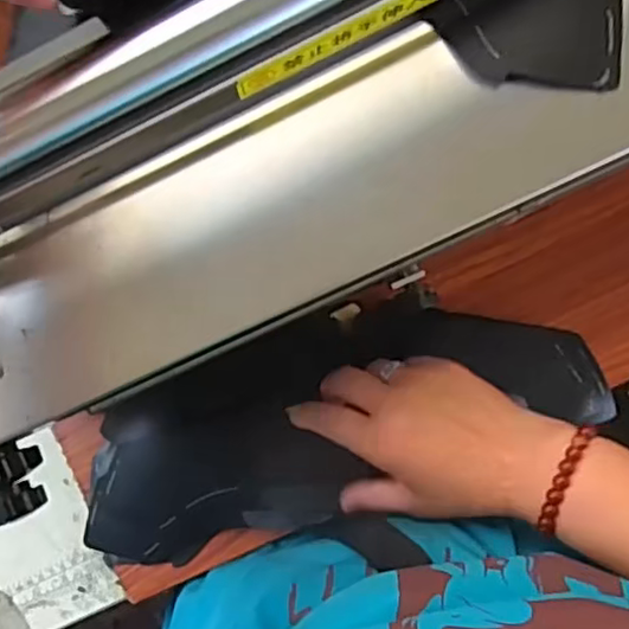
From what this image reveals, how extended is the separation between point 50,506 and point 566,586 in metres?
0.386

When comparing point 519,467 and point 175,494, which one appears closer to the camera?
point 519,467

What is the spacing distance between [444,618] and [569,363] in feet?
1.043

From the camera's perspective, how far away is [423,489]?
423 millimetres

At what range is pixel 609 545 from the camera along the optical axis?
383 mm

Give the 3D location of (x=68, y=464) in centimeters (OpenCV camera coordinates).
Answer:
(-19.5, 11.9, 55.1)

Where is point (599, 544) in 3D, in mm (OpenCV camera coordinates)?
(142, 117, 385)

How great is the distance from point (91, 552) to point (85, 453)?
7.8cm

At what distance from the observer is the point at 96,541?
0.539 m

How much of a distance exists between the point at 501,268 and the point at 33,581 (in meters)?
0.429

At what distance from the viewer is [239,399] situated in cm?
54.4

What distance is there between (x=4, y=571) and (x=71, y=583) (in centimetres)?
5.5

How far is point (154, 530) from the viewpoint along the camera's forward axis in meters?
0.530

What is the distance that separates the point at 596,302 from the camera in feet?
1.802

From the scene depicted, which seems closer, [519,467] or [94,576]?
[519,467]

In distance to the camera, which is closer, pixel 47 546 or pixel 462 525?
pixel 462 525

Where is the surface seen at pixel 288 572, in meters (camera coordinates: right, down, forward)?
(-0.016, 0.150, 0.417)

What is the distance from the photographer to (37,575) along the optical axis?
545 millimetres

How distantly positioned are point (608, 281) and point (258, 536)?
0.312 m

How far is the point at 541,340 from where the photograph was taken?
0.547 metres

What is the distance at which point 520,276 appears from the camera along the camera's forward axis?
0.548 meters
